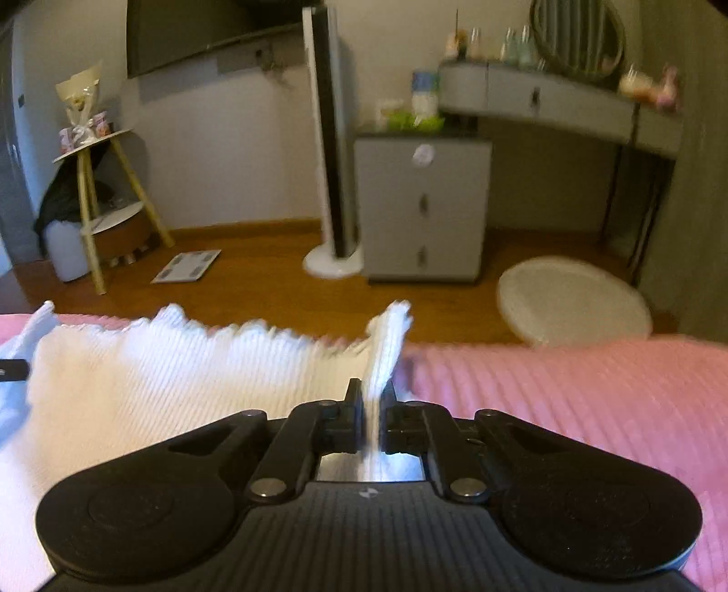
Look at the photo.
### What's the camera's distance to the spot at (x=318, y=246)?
Roughly 1.439 m.

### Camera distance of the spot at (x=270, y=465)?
Roughly 0.065 m.

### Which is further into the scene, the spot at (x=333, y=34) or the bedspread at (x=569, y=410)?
The spot at (x=333, y=34).

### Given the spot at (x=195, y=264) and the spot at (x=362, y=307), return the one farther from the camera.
The spot at (x=195, y=264).

